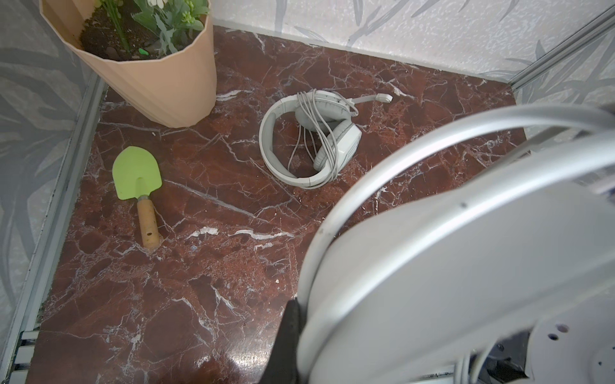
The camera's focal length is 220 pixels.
Question: Tell me the distance between the camera and the surface at [154, 356].
a) 64.2 cm
b) 34.2 cm
Answer: b) 34.2 cm

Question: i need the depth for the surface at [185, 304]
a) 74.4 cm
b) 36.9 cm
c) 18.3 cm
Answer: b) 36.9 cm

Question: Which is nearer to the camera, would you say: the surface at [492, 13] or the surface at [178, 159]?
a) the surface at [178, 159]
b) the surface at [492, 13]
Answer: a) the surface at [178, 159]

Question: Distance of the surface at [415, 159] relative to the surface at [185, 304]?
a) 70.0 cm
b) 43.1 cm
c) 113.6 cm
d) 184.2 cm
Answer: b) 43.1 cm

Question: Is the surface at [156, 43] located more distant from the camera compared to the surface at [415, 159]?
a) No
b) Yes
Answer: b) Yes

Question: How far is the surface at [178, 159] away from the surface at [154, 356]?
a) 31.7 cm
b) 9.0 cm
c) 16.9 cm
d) 4.8 cm
Answer: a) 31.7 cm

Question: Where along the depth axis is the surface at [51, 341], counting from the camera?
a) 15.0 cm
b) 32.2 cm
Answer: b) 32.2 cm

